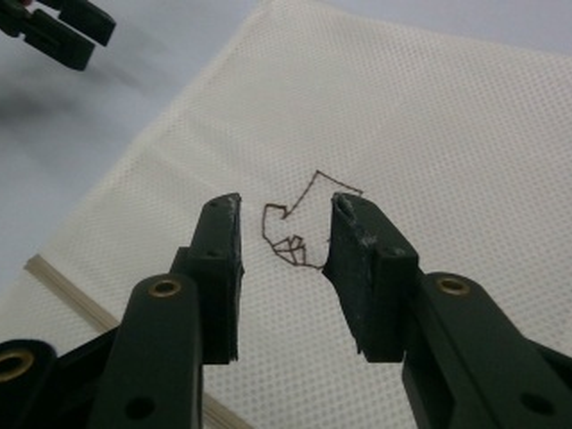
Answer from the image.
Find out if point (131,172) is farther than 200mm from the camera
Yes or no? yes
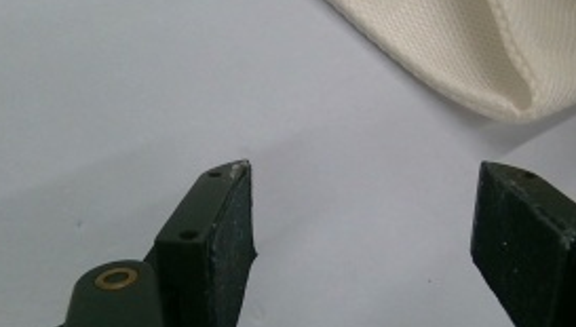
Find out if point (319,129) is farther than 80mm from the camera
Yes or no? yes
